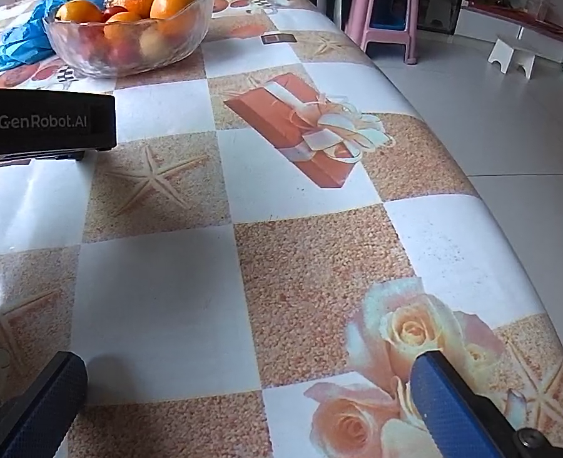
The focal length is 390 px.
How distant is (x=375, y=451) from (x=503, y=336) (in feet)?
0.211

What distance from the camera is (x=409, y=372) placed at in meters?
0.113

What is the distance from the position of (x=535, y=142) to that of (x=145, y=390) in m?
1.752

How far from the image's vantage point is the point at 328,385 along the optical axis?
0.362ft

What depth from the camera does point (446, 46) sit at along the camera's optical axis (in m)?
1.966

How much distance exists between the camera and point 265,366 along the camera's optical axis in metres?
0.114

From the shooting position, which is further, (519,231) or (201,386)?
(519,231)

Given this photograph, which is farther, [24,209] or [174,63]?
[174,63]

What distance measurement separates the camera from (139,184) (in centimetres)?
16.4

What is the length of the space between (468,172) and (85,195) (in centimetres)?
123.6

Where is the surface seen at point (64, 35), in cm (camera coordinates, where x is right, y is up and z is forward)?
(-13.5, 12.7, 19.4)

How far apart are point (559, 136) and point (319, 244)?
1927 mm

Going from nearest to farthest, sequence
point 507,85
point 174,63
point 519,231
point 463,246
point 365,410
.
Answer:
point 365,410 → point 463,246 → point 174,63 → point 519,231 → point 507,85

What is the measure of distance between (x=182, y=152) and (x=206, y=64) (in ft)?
0.347

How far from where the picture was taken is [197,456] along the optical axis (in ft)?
0.307

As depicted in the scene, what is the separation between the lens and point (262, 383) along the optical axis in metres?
0.110

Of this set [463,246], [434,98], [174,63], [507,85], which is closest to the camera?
[463,246]

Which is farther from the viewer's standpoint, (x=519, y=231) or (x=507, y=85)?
(x=507, y=85)

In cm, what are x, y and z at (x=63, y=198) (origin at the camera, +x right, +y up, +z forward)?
(-10.0, 1.5, 15.6)

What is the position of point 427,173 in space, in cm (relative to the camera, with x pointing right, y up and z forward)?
(7.1, 2.7, 17.6)

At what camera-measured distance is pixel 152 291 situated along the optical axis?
129 millimetres

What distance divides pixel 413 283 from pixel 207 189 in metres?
0.093

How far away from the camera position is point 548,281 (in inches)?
34.97
